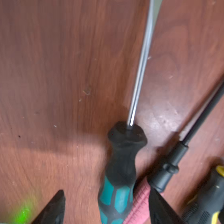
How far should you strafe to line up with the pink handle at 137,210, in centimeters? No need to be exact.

Right: 3 centimeters.

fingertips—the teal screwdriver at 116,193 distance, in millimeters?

8 millimeters.

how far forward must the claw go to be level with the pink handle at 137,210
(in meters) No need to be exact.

0.01 meters.

